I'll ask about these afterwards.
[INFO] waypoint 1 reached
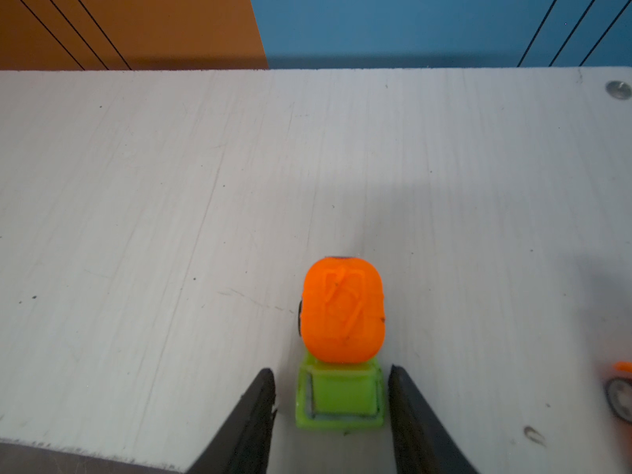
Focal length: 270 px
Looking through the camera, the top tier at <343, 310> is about 77 mm away.
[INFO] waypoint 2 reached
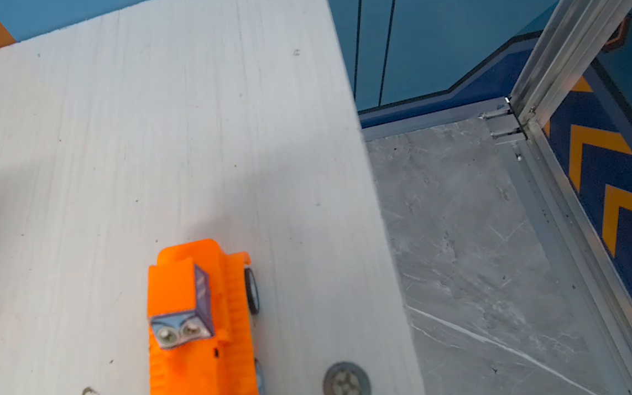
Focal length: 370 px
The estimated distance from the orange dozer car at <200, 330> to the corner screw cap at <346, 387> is 43 mm.
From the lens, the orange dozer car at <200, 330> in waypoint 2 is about 82 mm away.
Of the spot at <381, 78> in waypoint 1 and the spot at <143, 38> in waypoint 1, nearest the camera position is the spot at <381, 78> in waypoint 1.
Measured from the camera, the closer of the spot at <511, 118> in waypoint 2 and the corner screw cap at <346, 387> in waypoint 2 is the corner screw cap at <346, 387> in waypoint 2.
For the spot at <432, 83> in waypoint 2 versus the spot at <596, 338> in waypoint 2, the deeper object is the spot at <432, 83> in waypoint 2.
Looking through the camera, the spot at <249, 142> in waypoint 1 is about 154 mm away.
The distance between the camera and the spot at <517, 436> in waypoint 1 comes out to 87 mm.
